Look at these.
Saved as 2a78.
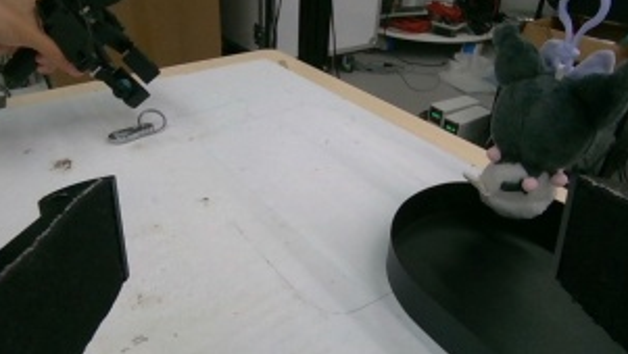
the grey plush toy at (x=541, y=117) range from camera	28cm
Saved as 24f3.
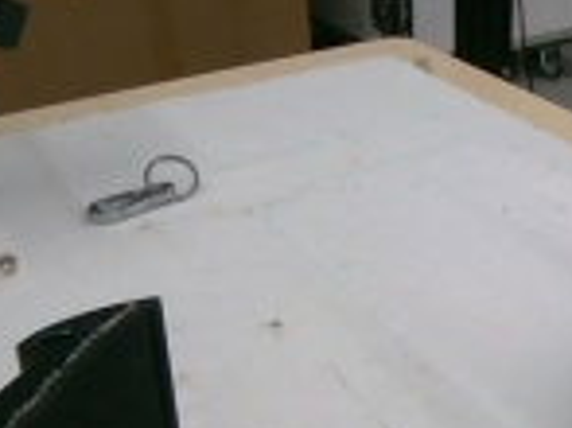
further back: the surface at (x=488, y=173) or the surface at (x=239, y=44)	the surface at (x=239, y=44)
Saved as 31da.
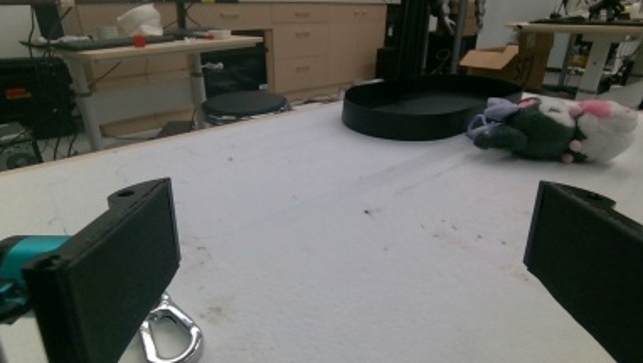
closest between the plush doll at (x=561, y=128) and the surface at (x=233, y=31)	the plush doll at (x=561, y=128)
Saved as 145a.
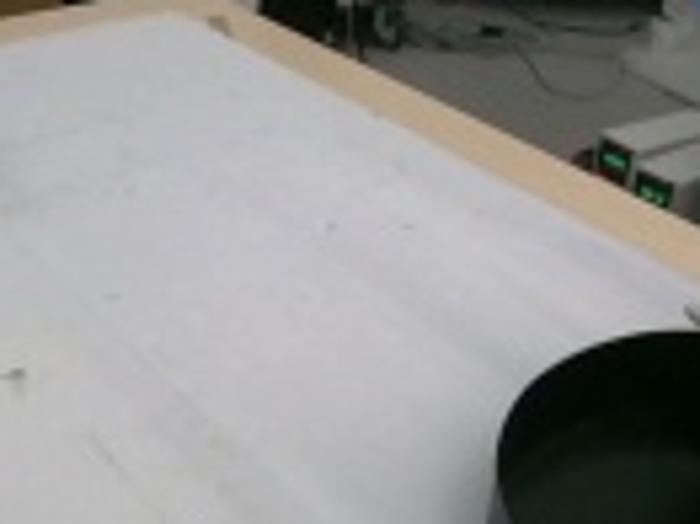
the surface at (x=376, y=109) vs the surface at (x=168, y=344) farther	the surface at (x=376, y=109)
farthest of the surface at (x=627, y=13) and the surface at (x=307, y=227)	the surface at (x=627, y=13)
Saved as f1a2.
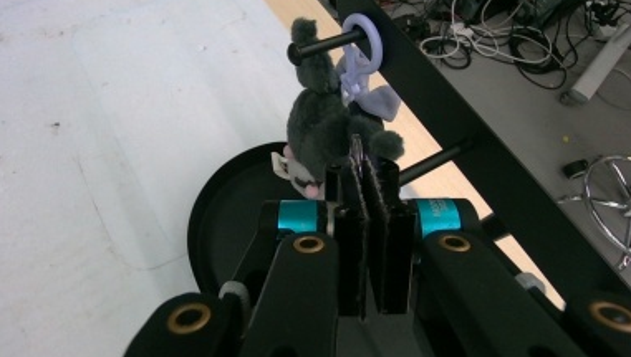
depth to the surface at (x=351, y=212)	8cm
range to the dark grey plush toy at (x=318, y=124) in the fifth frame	20cm
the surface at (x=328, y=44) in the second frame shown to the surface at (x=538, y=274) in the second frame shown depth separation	225cm
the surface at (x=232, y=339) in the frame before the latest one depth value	40cm
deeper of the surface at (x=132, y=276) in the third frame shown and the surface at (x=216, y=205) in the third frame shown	the surface at (x=216, y=205) in the third frame shown
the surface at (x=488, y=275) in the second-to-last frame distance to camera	45cm
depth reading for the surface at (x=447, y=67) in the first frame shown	273cm
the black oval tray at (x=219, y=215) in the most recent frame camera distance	30cm
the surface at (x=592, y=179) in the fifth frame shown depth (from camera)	110cm
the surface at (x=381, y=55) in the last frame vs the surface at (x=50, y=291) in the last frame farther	the surface at (x=50, y=291) in the last frame
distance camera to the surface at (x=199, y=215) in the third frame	26cm
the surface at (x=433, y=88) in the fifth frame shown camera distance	14cm
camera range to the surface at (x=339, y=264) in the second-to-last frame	46cm
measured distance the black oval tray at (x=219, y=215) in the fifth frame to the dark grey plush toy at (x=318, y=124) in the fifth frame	14cm
